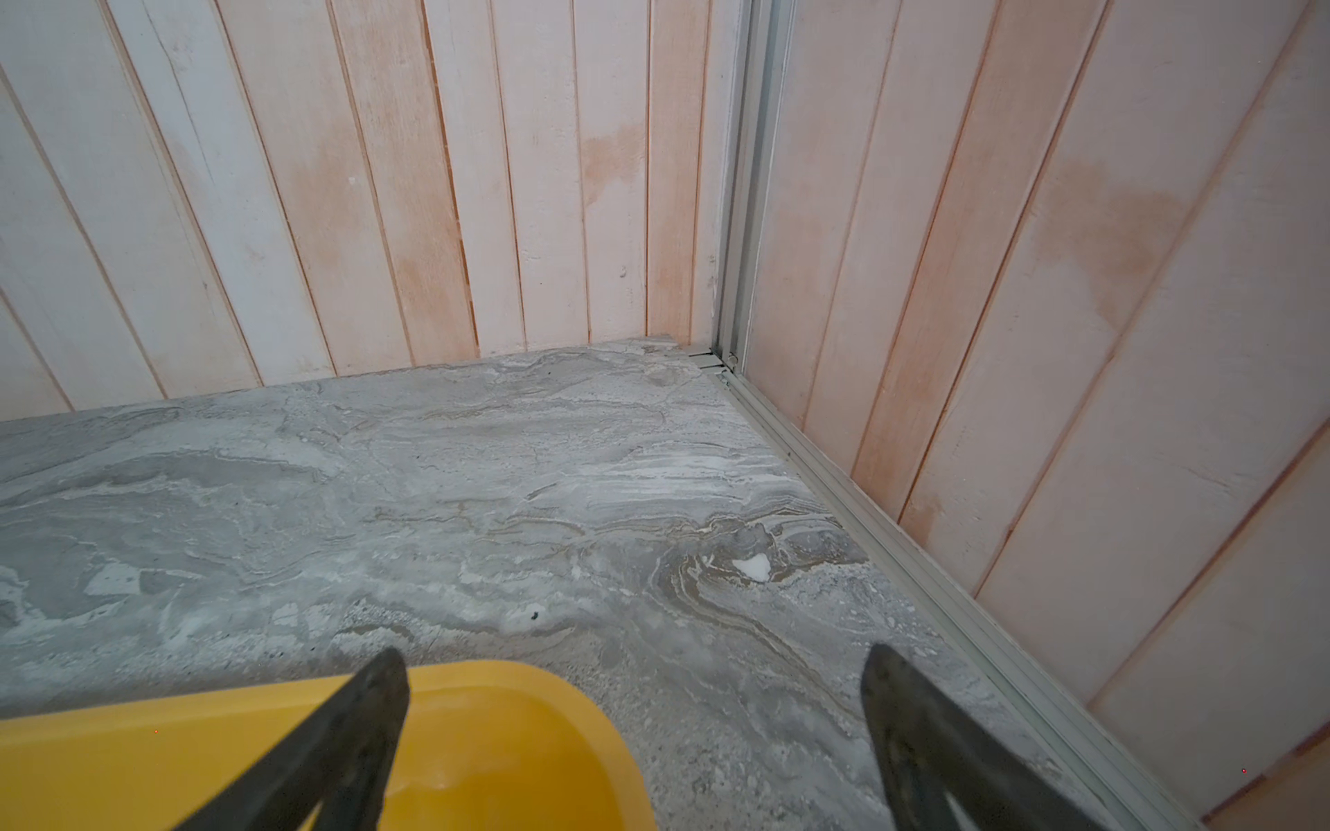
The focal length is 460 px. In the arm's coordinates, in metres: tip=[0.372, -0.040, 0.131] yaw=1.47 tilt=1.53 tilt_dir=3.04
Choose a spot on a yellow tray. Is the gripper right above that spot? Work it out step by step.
Yellow tray: at (131, 754)
Where the gripper would land: (644, 803)
Offset right in the picture ≈ -0.169 m
Offset up in the picture ≈ 0.023 m
Picture right, in the arm's axes = (cos(yaw), sin(yaw)) = (cos(1.47), sin(1.47)) = (0.101, 0.995)
Picture up, in the arm's axes = (-sin(yaw), cos(yaw)) = (-0.995, 0.101)
Move = offset right × picture right + offset up × picture up = -0.169 × (0.101, 0.995) + 0.023 × (-0.995, 0.101) = (-0.040, -0.166) m
Goal = tip + move = (0.372, -0.040) + (-0.040, -0.166) = (0.332, -0.206) m
Length of the move = √((-0.040)² + (-0.166)²) = 0.171 m
Lined up (within 0.02 m)? 0.171 ≥ 0.02, so no
